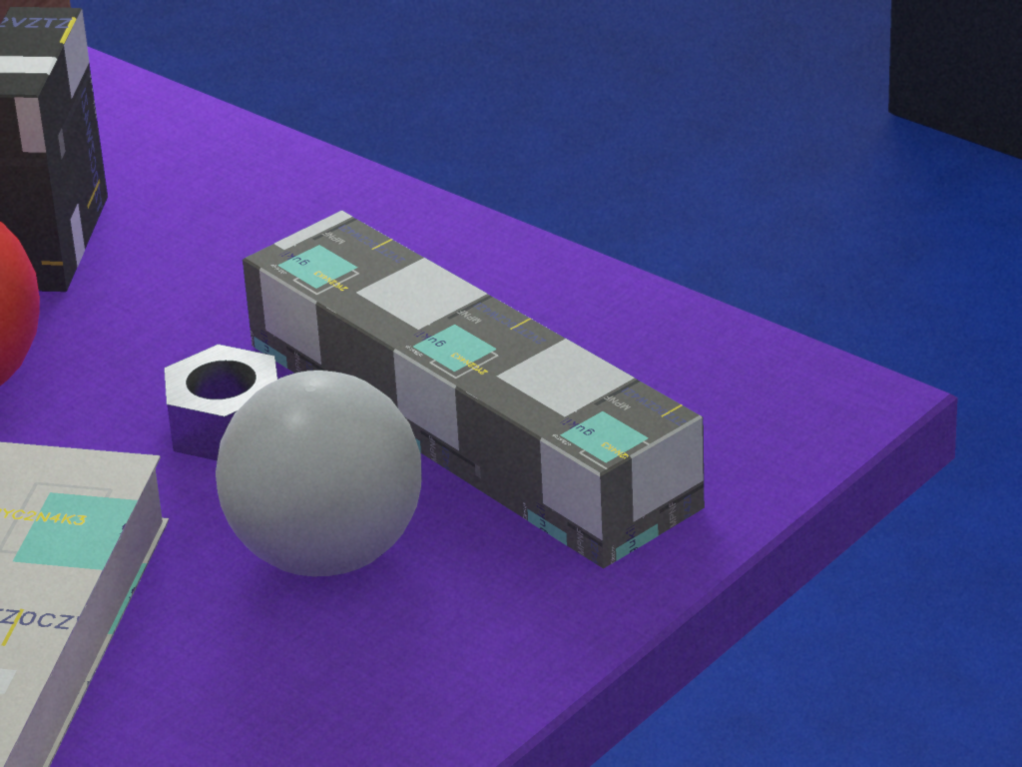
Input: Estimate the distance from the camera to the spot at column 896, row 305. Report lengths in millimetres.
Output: about 2440mm
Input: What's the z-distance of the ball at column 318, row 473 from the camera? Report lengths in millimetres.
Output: about 971mm
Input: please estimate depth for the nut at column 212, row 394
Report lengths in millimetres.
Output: about 1092mm
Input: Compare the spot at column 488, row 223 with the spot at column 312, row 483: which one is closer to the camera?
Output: the spot at column 312, row 483
